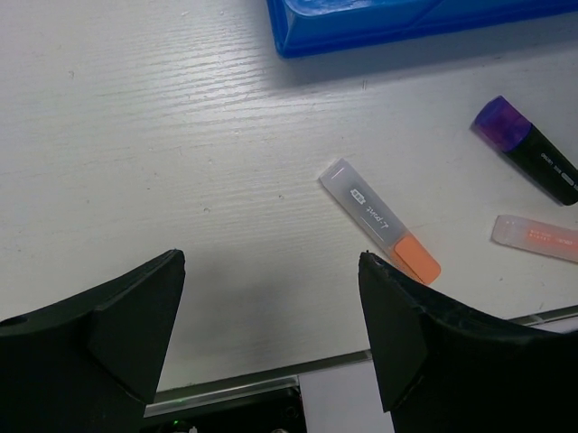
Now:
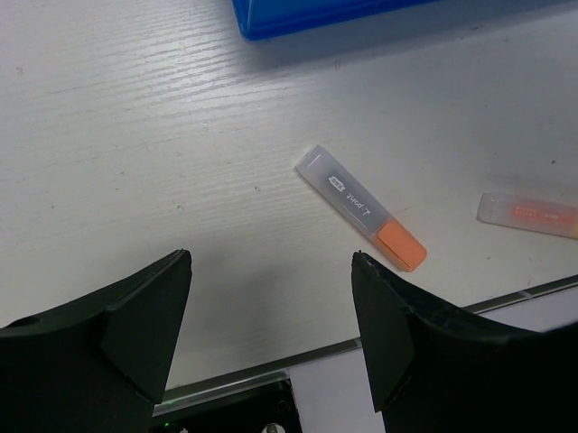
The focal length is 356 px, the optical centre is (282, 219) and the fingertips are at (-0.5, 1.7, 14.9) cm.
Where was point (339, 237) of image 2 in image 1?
[356, 249]
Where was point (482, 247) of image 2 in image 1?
[495, 268]
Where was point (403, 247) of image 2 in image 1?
[418, 262]
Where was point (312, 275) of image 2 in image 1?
[326, 284]
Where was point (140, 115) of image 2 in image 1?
[177, 120]
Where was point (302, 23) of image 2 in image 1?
[334, 44]
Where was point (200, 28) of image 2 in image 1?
[239, 44]
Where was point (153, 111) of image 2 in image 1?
[189, 118]
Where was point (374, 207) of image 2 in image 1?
[392, 221]
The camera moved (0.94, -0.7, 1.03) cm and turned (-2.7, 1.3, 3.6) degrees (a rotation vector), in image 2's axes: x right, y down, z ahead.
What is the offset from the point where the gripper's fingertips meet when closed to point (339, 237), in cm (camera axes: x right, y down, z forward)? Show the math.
In image 1: (356, 249)
Lens distortion: small
Corrected for the turn = (356, 249) rotated by (2.7, -1.3, -3.6) degrees = (349, 228)
Shift in x = 349 - 339 = 10 px
Pixels from centre = 349 - 282 = 67 px
Depth = (focal length · move right - pixels from centre · move ahead) / shift = (356 · 0.94 - 67 · 1.03) / 10 = (334.64 - 69.01) / 10 = 265.63 / 10 = 26.6 cm
Right of the camera = (x - centre x) · depth / focal length = (339 - 282) · 26.6 / 356 = 4.3 cm
Down from the camera = (y - centre y) · depth / focal length = (237 - 219) · 26.6 / 356 = 1.3 cm
Offset = (right, down, depth) - fingertips = (4.3, 1.3, 26.6) - (-0.5, 1.7, 14.9) = (4.8, -0.4, 11.7) cm
Between the fingers? no
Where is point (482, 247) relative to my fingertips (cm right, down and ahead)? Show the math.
In image 1: (495, 268)
Lens distortion: small
Corrected for the turn = (495, 268) rotated by (2.7, -1.3, -3.6) degrees = (485, 238)
Shift in y = 238 - 247 = -9 px, too small to triangulate
Estimated depth ≈ 28.0 cm
Right of the camera ≈ 16.0 cm
Down from the camera ≈ 2.2 cm
Offset = (right, down, depth) - fingertips = (16.0, 2.2, 28.0) - (-0.5, 1.7, 14.9) = (16.5, 0.5, 13.1) cm
Between the fingers? no
